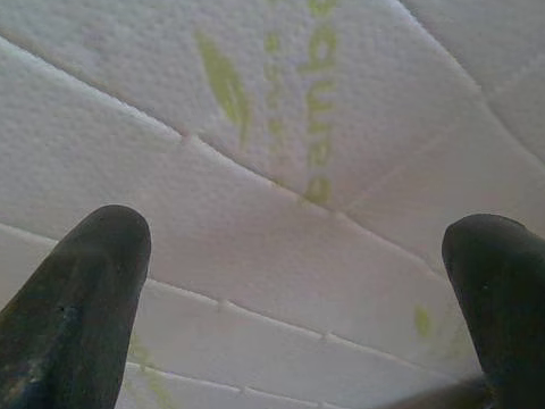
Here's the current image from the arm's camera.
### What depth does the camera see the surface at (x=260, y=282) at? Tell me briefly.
Along the camera's viewing axis, the surface at (x=260, y=282) is 31.4 centimeters out.

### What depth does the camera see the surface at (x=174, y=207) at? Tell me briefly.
Along the camera's viewing axis, the surface at (x=174, y=207) is 24.9 centimeters out.

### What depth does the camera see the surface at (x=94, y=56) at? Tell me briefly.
Along the camera's viewing axis, the surface at (x=94, y=56) is 18.3 centimeters out.

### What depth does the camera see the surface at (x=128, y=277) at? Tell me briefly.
Along the camera's viewing axis, the surface at (x=128, y=277) is 8.4 centimeters out.

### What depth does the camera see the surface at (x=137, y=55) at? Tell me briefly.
Along the camera's viewing axis, the surface at (x=137, y=55) is 18.5 centimeters out.

